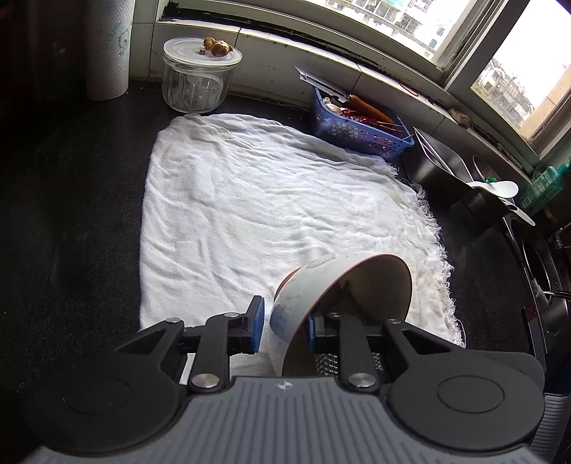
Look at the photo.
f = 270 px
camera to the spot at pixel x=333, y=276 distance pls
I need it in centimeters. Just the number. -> 12.4
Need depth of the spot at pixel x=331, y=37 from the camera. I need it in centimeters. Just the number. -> 34.0
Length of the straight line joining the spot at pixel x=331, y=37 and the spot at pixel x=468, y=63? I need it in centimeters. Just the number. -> 29.5
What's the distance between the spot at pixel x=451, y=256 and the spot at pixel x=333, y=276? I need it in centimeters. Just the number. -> 29.9
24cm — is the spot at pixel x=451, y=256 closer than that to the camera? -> nope
